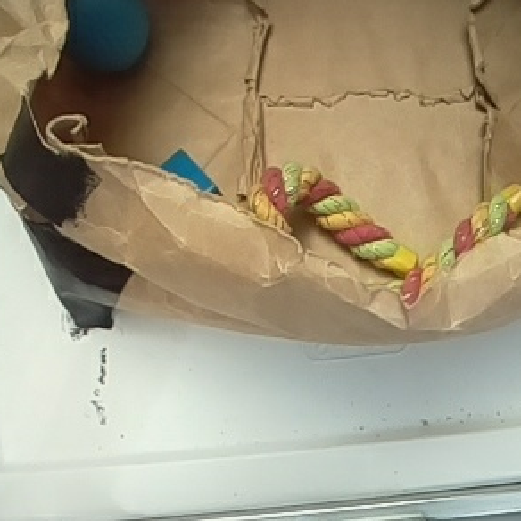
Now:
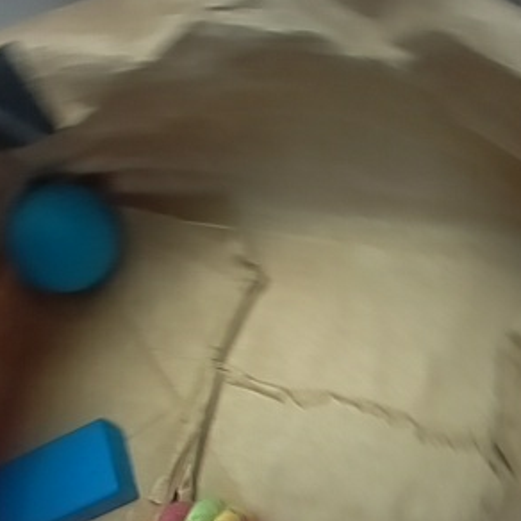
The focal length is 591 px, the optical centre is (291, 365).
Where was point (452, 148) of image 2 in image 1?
out of view
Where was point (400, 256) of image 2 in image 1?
out of view
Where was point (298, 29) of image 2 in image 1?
out of view
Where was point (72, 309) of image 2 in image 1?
[123, 90]
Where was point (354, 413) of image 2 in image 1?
[369, 100]
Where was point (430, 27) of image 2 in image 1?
out of view
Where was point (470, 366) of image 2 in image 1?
[442, 46]
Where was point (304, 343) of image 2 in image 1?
[316, 62]
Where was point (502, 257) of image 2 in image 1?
out of view
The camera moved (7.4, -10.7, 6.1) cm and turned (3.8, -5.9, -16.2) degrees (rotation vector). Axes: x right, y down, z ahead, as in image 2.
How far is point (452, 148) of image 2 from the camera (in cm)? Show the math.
Same point in image 1: out of view, so can't triangulate
Depth by eye ≈ 20.1 cm
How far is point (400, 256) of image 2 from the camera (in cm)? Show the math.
Same point in image 1: out of view, so can't triangulate
Depth by eye ≈ 22.6 cm
